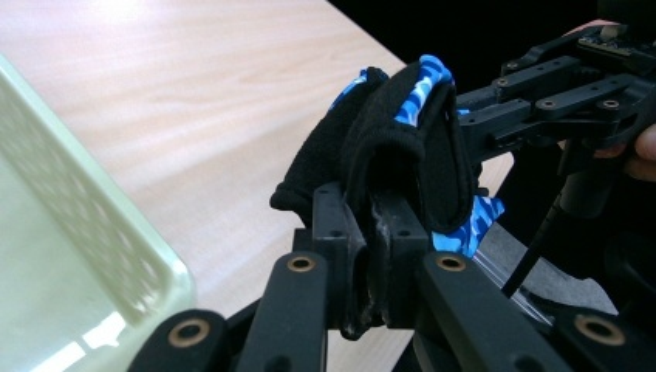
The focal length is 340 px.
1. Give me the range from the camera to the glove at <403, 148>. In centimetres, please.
It's 9.1 centimetres away.
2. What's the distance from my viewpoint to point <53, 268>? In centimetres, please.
I'd say 16.9 centimetres.
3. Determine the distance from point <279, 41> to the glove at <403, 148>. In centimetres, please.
Just about 35.8 centimetres.
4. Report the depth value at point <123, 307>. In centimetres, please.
Maybe 16.7 centimetres.
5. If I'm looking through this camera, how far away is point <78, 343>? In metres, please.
Its depth is about 0.155 metres.
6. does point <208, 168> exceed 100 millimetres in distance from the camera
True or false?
True.
